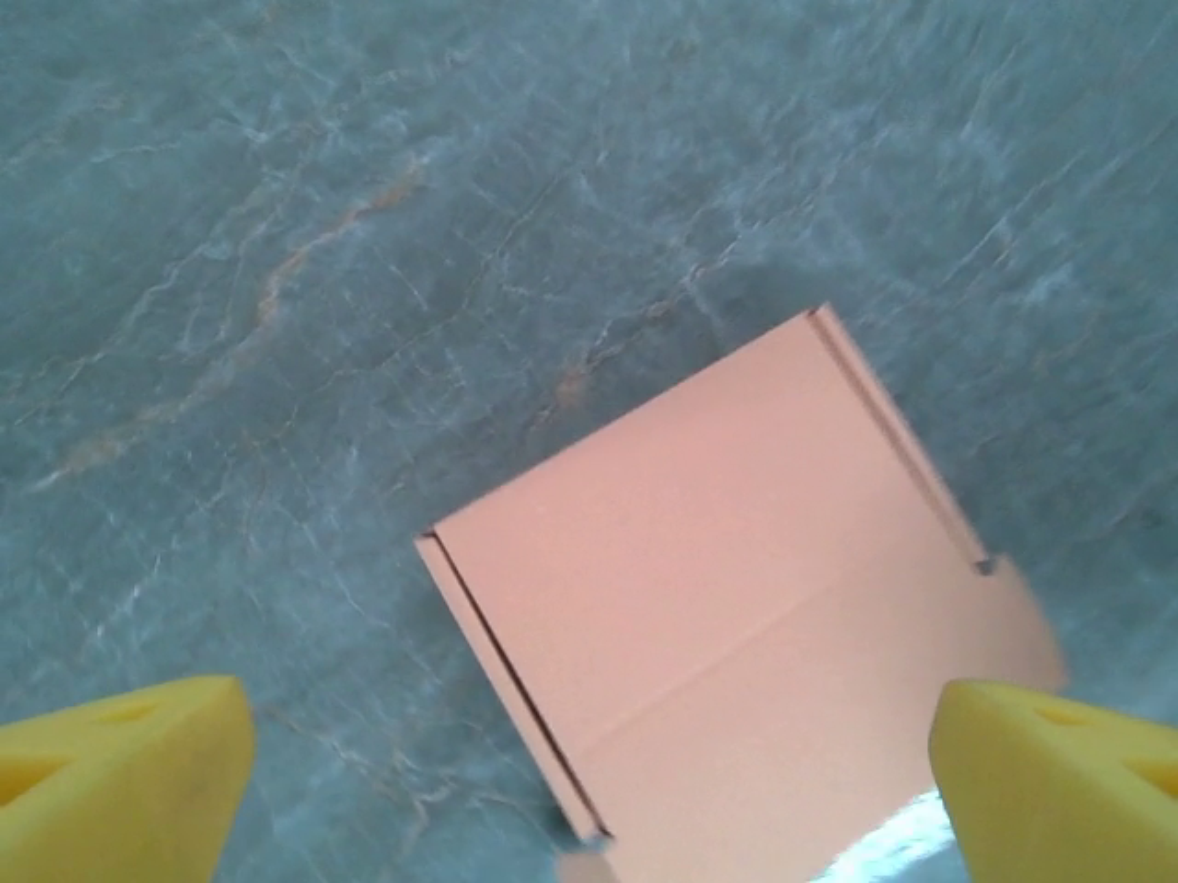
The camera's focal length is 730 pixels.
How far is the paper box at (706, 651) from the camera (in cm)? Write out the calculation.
Physical span ≈ 15.4 cm
Edges: (532, 753), (958, 507)
Span in the image = √((958 − 532)² + (753 − 507)²) = 492 px
Distance from the camera = focal length × physical span / span in the image = 730 × 15.4 / 492 = 22.8 cm
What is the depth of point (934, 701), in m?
0.22
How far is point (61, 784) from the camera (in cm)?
6.4
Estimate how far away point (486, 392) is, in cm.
26.5
